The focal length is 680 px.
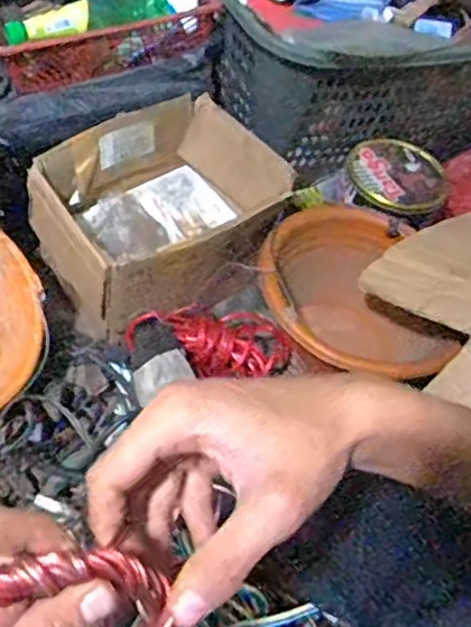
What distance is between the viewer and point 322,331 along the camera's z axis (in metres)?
1.033

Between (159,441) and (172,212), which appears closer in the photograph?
(159,441)

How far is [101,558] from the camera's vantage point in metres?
0.273

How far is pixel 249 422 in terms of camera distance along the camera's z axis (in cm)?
30.6

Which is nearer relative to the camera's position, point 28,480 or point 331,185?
point 28,480

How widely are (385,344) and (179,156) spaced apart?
15.83 inches

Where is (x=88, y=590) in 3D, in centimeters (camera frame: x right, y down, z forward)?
(-5.5, 10.0, 26.4)

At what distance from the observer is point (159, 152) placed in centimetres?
98.7

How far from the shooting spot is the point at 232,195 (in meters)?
0.997

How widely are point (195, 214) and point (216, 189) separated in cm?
4.9

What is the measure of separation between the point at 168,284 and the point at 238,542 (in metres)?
0.576

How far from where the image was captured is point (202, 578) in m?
0.287

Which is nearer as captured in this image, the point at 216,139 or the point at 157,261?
the point at 157,261

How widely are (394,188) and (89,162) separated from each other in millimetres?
448

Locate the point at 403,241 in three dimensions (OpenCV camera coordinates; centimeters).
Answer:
(21.2, -9.6, 90.1)

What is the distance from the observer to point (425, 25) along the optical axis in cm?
104.9

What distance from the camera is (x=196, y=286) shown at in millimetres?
863

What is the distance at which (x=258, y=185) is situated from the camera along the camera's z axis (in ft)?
3.170

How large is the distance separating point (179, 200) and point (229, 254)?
8.16 inches

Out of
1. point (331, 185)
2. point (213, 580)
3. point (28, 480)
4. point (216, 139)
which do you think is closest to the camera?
point (213, 580)

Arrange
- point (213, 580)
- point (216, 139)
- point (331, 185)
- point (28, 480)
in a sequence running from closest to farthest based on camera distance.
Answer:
point (213, 580) < point (28, 480) < point (216, 139) < point (331, 185)

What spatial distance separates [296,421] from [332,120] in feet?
2.535

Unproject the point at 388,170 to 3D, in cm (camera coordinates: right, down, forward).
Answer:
(22.9, -21.8, 104.2)
